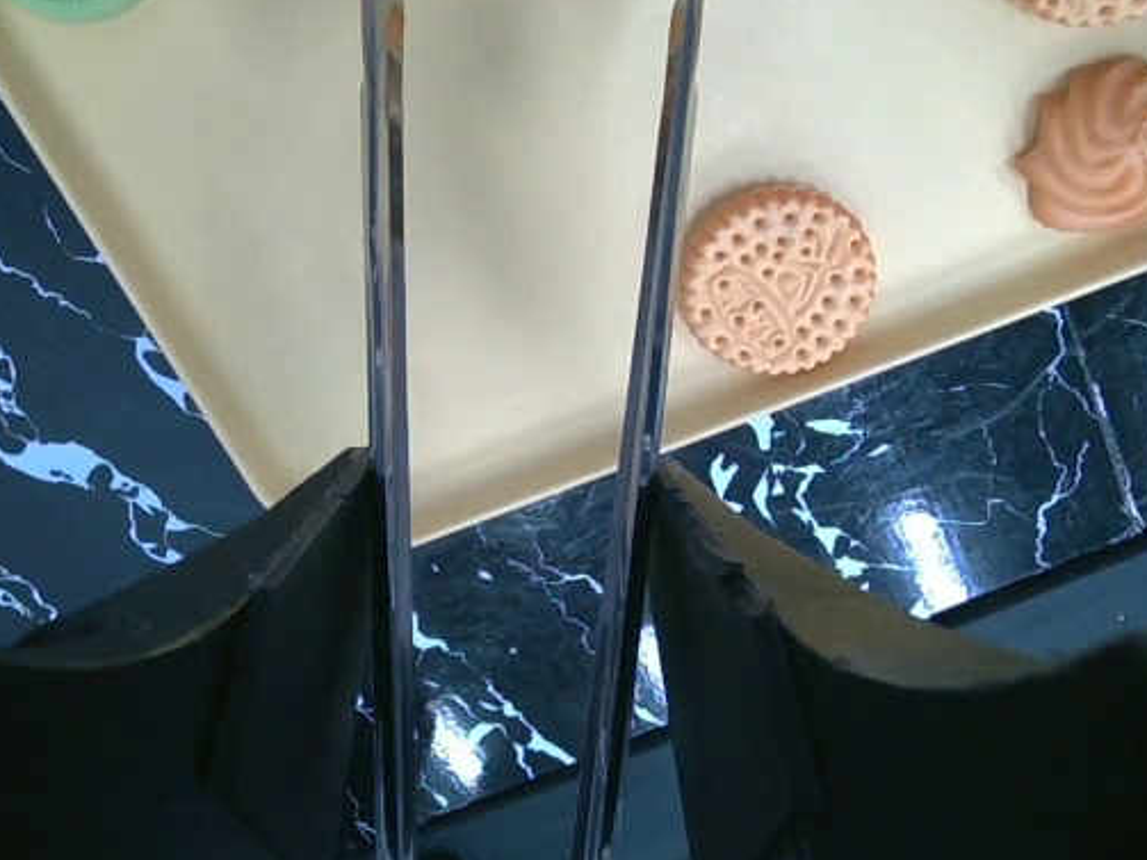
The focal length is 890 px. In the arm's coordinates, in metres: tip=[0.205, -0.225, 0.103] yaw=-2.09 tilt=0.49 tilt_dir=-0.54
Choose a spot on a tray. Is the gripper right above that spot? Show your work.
Tray: at (874, 71)
Going straight down, the gripper lands at: (515, 310)
Offset right in the picture: about 0.084 m
Offset up in the picture: about 0.061 m
Picture right, in the arm's axes = (cos(yaw), sin(yaw)) = (cos(-2.09), sin(-2.09)) = (-0.496, -0.868)
Picture up, in the arm's axes = (-sin(yaw), cos(yaw)) = (0.868, -0.496)
Move = offset right * picture right + offset up * picture up = 0.084 * (-0.496, -0.868) + 0.061 * (0.868, -0.496) = (0.011, -0.103) m
New position = tip + move = (0.205, -0.225) + (0.011, -0.103) = (0.216, -0.328) m
Length of the move = sqrt(0.011^2 + (-0.103)^2) = 0.104 m
Lined up (within 0.02 m)? 0.104 >= 0.02, so no
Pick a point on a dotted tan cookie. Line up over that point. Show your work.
Dotted tan cookie: at (778, 270)
Going straight down, the gripper lands at: (515, 310)
Offset right in the picture: about 0.064 m
Offset up in the picture: about 0.015 m
Picture right, in the arm's axes = (cos(yaw), sin(yaw)) = (cos(-2.09), sin(-2.09)) = (-0.496, -0.868)
Picture up, in the arm's axes = (-sin(yaw), cos(yaw)) = (0.868, -0.496)
Move = offset right * picture right + offset up * picture up = 0.064 * (-0.496, -0.868) + 0.015 * (0.868, -0.496) = (-0.019, -0.063) m
New position = tip + move = (0.205, -0.225) + (-0.019, -0.063) = (0.186, -0.288) m
Length of the move = sqrt((-0.019)^2 + (-0.063)^2) = 0.066 m
Already lined up (within 0.02 m)? 0.066 >= 0.02, so no
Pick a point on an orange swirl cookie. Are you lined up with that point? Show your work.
Orange swirl cookie: at (1111, 160)
Going straight down, the gripper lands at: (515, 310)
Offset right in the picture: about 0.138 m
Offset up in the picture: about 0.043 m
Picture right, in the arm's axes = (cos(yaw), sin(yaw)) = (cos(-2.09), sin(-2.09)) = (-0.496, -0.868)
Picture up, in the arm's axes = (-sin(yaw), cos(yaw)) = (0.868, -0.496)
Move = offset right * picture right + offset up * picture up = 0.138 * (-0.496, -0.868) + 0.043 * (0.868, -0.496) = (-0.031, -0.141) m
New position = tip + move = (0.205, -0.225) + (-0.031, -0.141) = (0.174, -0.366) m
Length of the move = sqrt((-0.031)^2 + (-0.141)^2) = 0.144 m
Lined up (within 0.02 m)? 0.144 >= 0.02, so no
